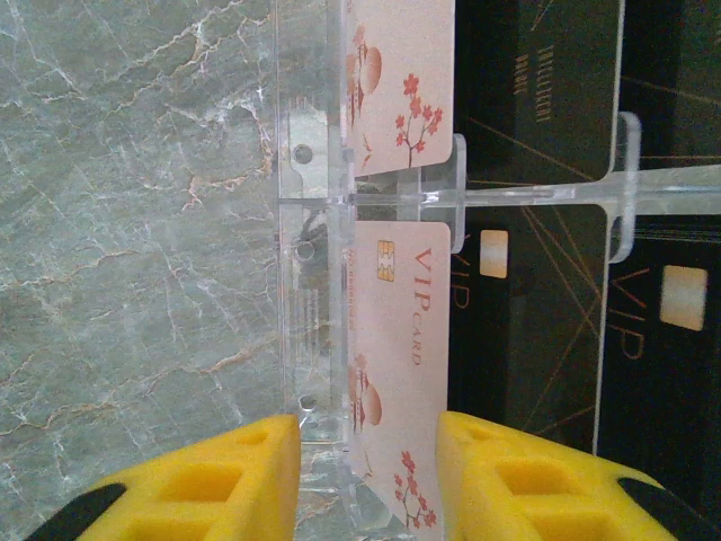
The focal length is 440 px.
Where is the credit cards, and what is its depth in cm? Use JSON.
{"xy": [541, 113], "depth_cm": 9.0}
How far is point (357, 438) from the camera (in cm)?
14.9
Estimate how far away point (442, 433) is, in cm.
8.6
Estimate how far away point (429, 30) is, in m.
0.103
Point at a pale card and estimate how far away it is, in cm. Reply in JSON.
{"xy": [401, 293], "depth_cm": 11.9}
